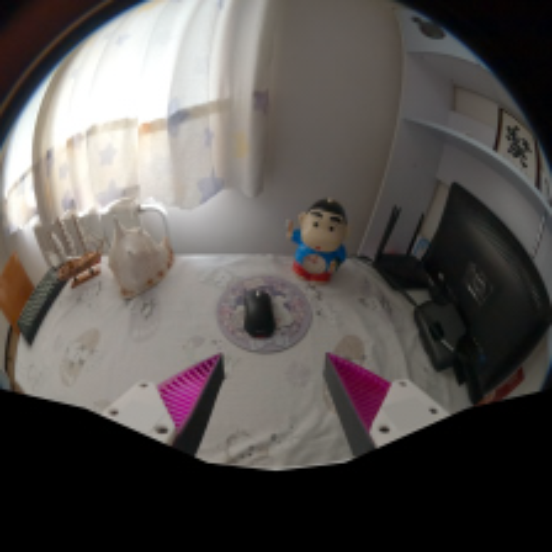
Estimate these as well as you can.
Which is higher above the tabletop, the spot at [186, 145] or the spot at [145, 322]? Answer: the spot at [186, 145]
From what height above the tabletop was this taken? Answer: 416mm
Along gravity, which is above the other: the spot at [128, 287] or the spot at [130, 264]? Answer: the spot at [130, 264]
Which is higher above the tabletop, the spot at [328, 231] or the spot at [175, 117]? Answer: the spot at [175, 117]
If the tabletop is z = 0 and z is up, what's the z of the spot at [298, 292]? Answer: 0mm
